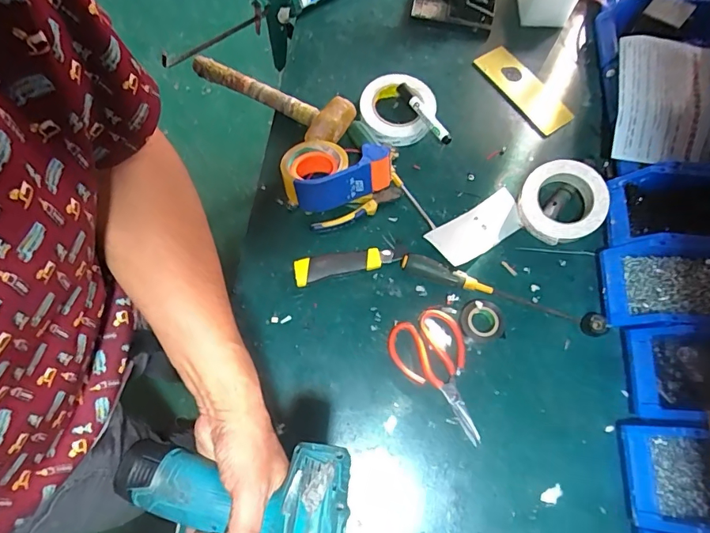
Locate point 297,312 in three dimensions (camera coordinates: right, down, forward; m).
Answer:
(-0.081, 0.065, 0.639)

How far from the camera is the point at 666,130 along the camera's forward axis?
0.707 m

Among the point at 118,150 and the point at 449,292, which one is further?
the point at 449,292

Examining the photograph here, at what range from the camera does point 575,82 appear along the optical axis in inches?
32.21

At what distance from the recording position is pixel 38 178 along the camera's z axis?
0.231 m

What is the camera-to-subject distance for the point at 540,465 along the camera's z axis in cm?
58.2

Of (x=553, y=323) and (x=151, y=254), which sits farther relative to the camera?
(x=553, y=323)

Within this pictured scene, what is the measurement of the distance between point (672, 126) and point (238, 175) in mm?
1156

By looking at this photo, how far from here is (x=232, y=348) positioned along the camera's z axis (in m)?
0.382

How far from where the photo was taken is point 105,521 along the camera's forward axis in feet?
2.217

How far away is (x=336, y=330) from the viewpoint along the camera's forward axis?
2.076 feet

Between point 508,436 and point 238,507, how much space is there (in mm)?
384

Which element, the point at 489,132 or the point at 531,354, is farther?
the point at 489,132

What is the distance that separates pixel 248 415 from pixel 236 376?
1.33 inches

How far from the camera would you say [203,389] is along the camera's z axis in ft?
1.255

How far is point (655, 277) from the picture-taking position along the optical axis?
62.6cm

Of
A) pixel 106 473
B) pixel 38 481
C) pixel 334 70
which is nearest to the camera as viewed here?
pixel 38 481

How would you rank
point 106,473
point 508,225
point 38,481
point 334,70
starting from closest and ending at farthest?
point 38,481 → point 106,473 → point 508,225 → point 334,70

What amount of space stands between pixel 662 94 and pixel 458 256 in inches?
15.96

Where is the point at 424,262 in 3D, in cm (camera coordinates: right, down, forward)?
(10.0, -0.5, 64.8)

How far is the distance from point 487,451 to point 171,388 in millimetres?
757

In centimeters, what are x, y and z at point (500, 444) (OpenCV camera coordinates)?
(18.9, 23.1, 59.1)

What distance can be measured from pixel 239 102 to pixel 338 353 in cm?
119.8
